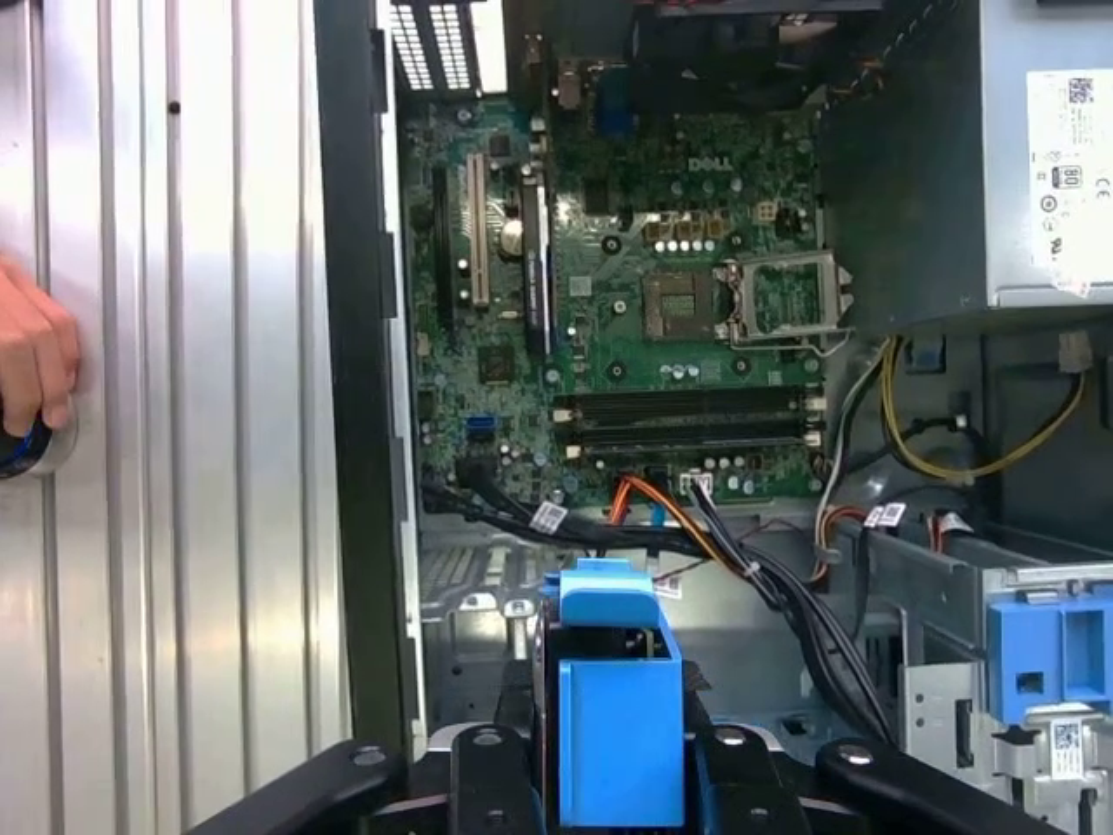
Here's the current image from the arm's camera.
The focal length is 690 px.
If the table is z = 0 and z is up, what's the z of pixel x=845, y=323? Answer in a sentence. It's 1.7 in up.
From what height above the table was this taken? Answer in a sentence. It's 17.2 in up.
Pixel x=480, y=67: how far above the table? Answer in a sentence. It's 2.1 in up.
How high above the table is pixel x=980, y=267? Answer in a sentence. It's 6.3 in up.
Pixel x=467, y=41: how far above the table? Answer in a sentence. Its height is 3.2 in.
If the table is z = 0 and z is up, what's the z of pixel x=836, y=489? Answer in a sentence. Its height is 1.2 in.
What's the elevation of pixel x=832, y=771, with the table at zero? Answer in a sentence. Its height is 13.0 in.
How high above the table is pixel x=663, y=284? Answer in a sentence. Its height is 0.9 in.
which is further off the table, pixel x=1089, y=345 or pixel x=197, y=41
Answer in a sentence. Pixel x=1089, y=345 is higher.
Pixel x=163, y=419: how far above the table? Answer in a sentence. It's 0.0 in up.
